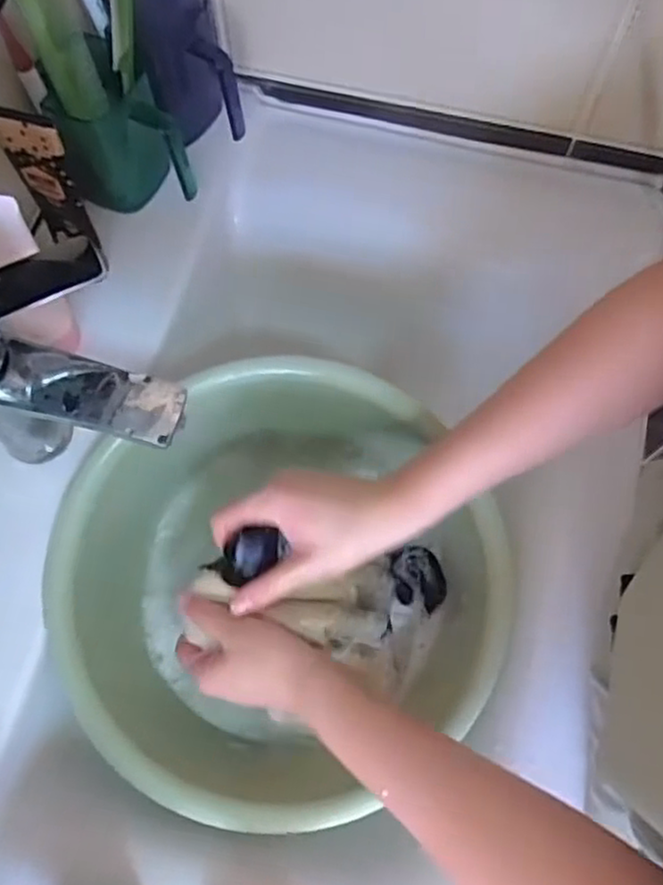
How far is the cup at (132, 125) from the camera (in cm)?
51.3
